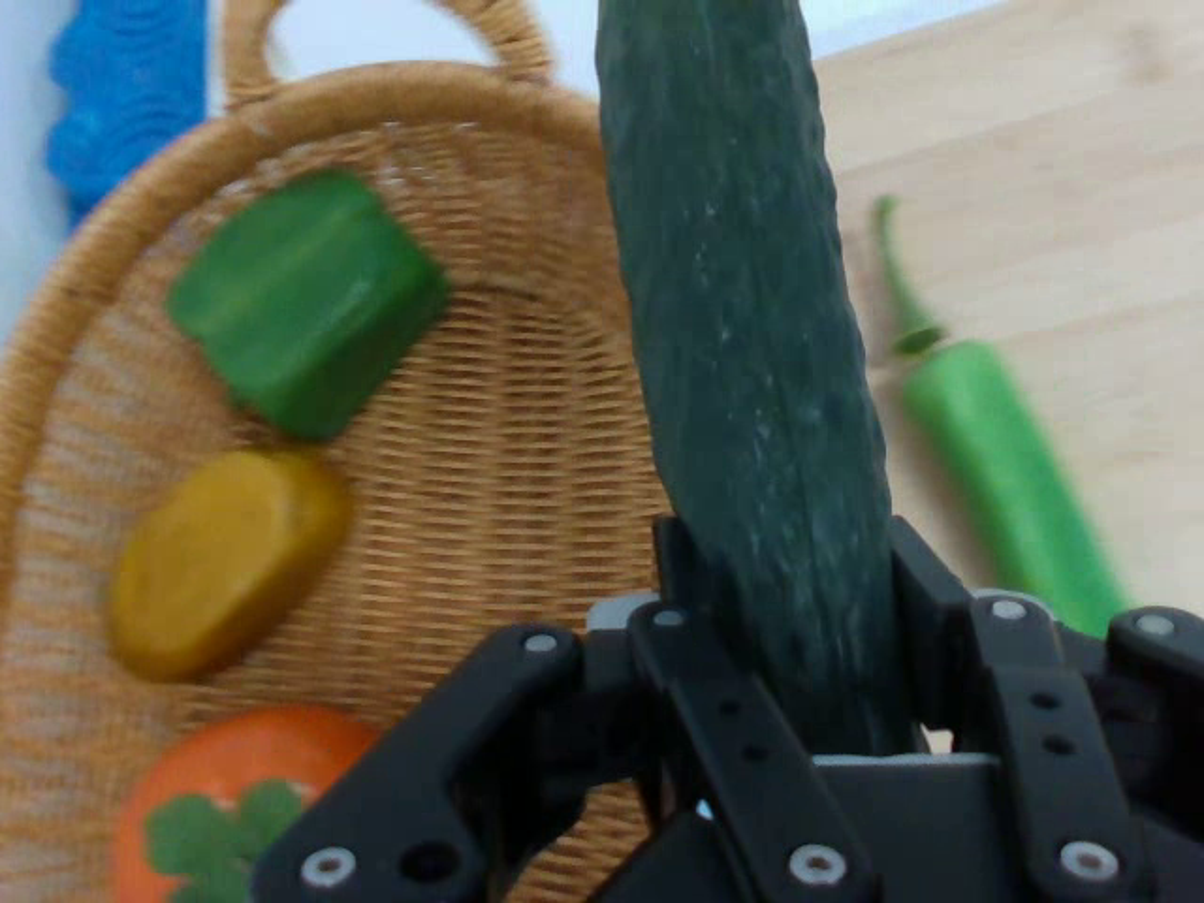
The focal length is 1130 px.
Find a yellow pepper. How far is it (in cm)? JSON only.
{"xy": [222, 557], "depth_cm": 34.6}
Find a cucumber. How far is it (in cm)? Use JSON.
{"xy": [751, 375], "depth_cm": 16.1}
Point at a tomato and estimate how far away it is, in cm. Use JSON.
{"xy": [215, 800], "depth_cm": 32.3}
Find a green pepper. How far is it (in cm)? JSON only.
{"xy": [301, 322], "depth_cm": 34.5}
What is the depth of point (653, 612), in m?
0.148
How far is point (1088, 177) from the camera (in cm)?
36.7
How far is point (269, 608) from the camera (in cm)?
36.7
